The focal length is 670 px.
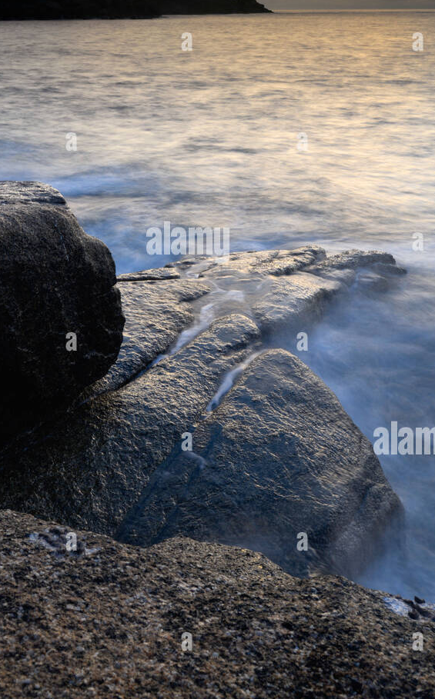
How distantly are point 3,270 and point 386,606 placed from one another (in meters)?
1.96

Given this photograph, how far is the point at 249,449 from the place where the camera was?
358 cm

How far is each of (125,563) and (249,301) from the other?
314cm

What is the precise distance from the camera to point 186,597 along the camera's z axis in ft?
7.18

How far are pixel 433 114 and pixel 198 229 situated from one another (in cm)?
1358

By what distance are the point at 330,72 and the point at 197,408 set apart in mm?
32342

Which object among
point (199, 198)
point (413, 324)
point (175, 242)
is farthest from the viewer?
point (199, 198)

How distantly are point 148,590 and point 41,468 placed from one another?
4.00 feet

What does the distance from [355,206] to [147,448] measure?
7.78 meters

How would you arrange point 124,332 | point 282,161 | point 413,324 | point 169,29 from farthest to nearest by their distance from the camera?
point 169,29, point 282,161, point 413,324, point 124,332

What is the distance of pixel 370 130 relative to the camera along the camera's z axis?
17.0 metres

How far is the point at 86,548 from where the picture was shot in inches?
91.6

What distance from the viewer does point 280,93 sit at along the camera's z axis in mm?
24042

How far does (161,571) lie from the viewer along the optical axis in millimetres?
2321

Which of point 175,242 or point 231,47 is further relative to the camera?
point 231,47

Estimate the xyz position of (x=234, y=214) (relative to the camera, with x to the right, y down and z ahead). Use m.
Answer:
(0.25, -2.01, 9.74)

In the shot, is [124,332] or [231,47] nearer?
[124,332]

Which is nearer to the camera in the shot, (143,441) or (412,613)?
(412,613)

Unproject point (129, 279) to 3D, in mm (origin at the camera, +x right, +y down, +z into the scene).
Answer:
(-728, -583, 5469)

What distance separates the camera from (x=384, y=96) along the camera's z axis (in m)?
23.7

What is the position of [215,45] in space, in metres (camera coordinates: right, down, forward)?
(-0.15, -24.73, 52.03)

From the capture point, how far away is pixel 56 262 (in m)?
3.14

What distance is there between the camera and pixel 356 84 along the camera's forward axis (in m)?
27.4
